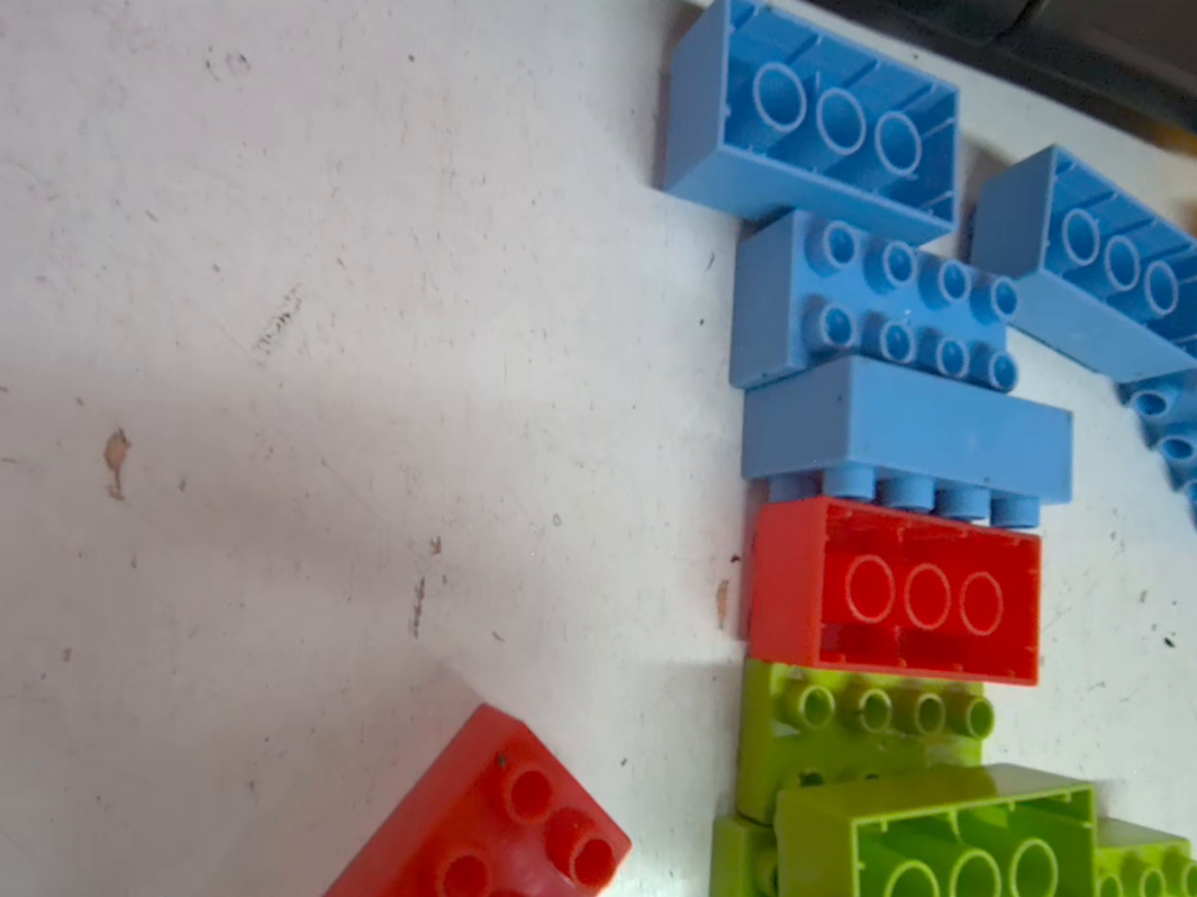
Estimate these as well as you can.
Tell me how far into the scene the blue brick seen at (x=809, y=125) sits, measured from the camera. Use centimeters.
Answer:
~15.6 centimeters
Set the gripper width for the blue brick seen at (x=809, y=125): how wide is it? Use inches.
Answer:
~1.4 inches
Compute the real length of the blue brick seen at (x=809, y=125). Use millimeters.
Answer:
~69 millimeters
